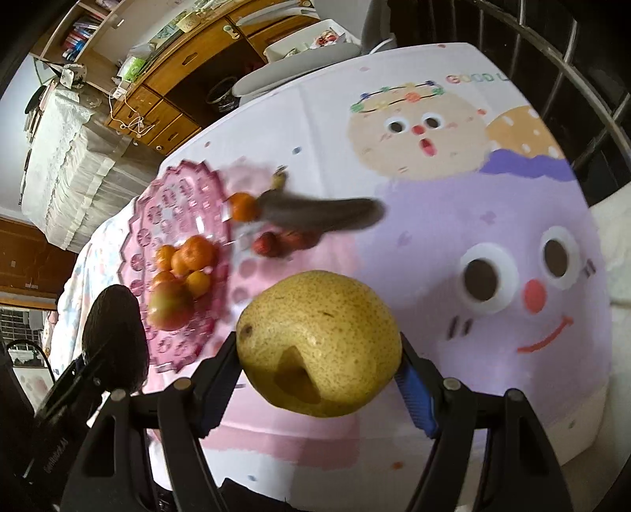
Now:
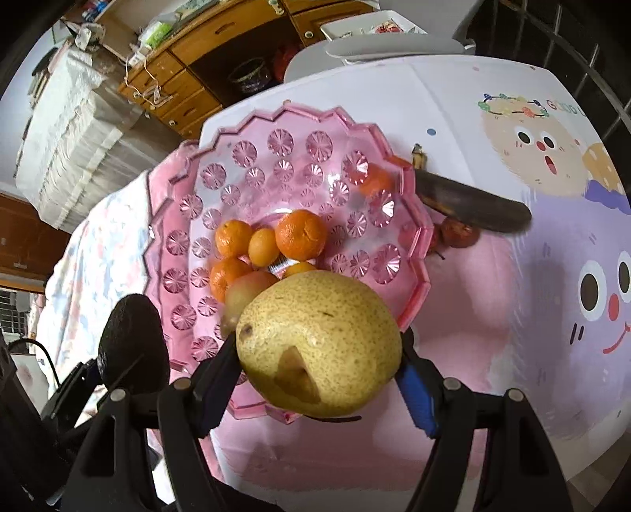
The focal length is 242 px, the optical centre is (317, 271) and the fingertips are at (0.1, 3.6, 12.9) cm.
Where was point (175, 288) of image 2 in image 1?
[138, 293]
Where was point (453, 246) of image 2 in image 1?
[298, 249]
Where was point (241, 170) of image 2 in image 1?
[169, 209]
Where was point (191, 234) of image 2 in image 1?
[145, 256]
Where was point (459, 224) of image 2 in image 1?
[287, 232]
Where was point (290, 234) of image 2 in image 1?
[185, 253]
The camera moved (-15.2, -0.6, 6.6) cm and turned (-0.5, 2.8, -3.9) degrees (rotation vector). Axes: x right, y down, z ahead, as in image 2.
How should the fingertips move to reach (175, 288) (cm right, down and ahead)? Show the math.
Match in image 1: (138, 293)
Lens distortion: too large to triangulate
Depth by eye ≈ 22.8 cm
Right of the camera ≈ -15.2 cm
Down from the camera ≈ 1.8 cm
From the fingertips = (right, down, depth) - fingertips = (-15.2, 1.8, 22.8) - (0.1, 3.6, 12.9) = (-15.3, -1.8, 9.9) cm
Between the fingers? no
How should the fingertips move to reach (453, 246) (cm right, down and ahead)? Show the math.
Match in image 1: (298, 249)
Lens distortion: too large to triangulate
Depth by eye ≈ 18.4 cm
Right of the camera ≈ 11.7 cm
Down from the camera ≈ -2.2 cm
From the fingertips = (right, down, depth) - fingertips = (11.7, -2.2, 18.4) - (0.1, 3.6, 12.9) = (11.6, -5.8, 5.5) cm
Between the fingers? no
